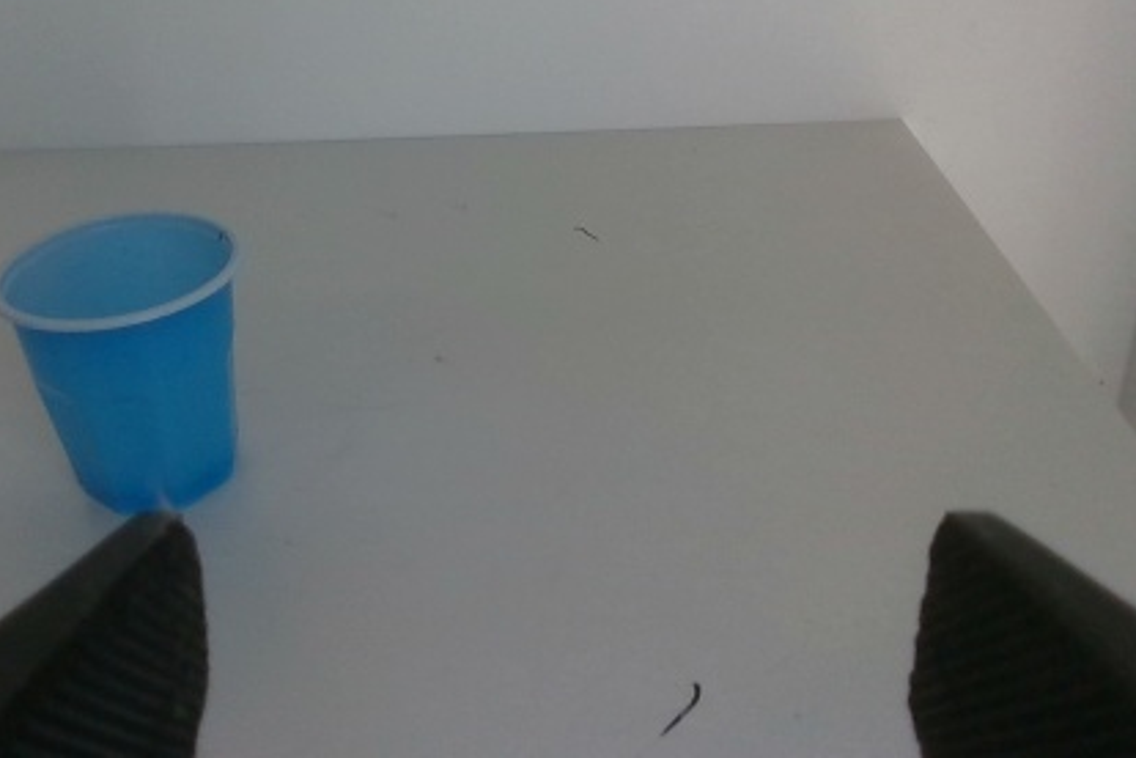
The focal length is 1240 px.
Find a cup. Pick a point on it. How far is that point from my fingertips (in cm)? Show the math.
Where the fingertips would meet: pixel (557, 604), depth ≈ 11.9 cm
Cup: pixel (130, 363), depth ≈ 35.0 cm
Ahead = object depth − fingertip depth = 35.0 − 11.9 = 23.1 cm
Right of the fingertips ≈ -10.6 cm
Down from the fingertips ≈ -0.6 cm
Straight-line distance = √(ahead² + right² + down²) = √(23.1² + (-10.6)² + (-0.6)²) = 25.4 cm
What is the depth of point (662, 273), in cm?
50.4
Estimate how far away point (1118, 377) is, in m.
0.71
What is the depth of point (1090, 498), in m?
0.37
